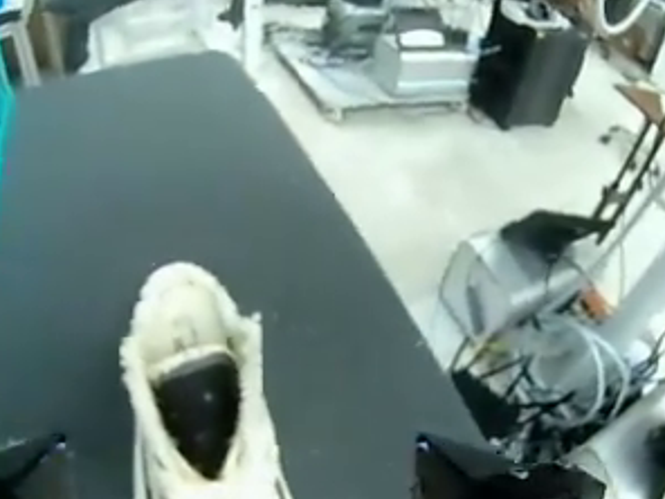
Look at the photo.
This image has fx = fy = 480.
how much further back is the spot at (x=398, y=135) compared to the shoe at (x=210, y=446)
[A] 253.0 cm [B] 174.5 cm

[B]

Tell me the distance between the camera and the spot at (x=335, y=311).
[A] 40.7 cm [B] 74.5 cm

[A]

How far off is the shoe at (x=210, y=446) from the spot at (x=5, y=387)?
[A] 67.5 cm [B] 20.2 cm [C] 36.9 cm

[B]

How far does the spot at (x=5, y=387) lie from the point of view of this shot?
[A] 46.4 cm [B] 30.1 cm

[B]

is the spot at (x=82, y=183) nearer to camera compared to the spot at (x=401, y=455)
[A] No [B] Yes

[A]

